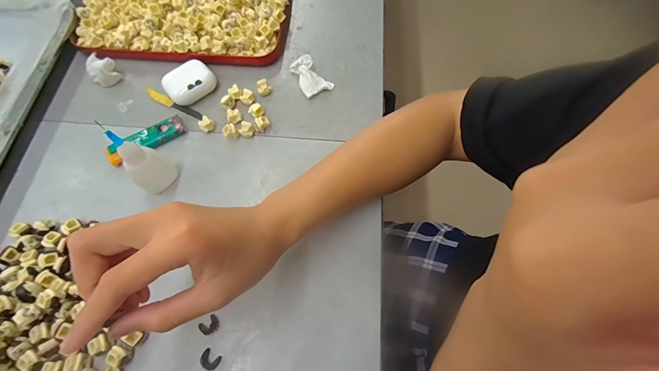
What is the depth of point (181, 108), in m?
0.34
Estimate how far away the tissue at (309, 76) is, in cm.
35.8
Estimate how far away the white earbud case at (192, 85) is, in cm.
34.6
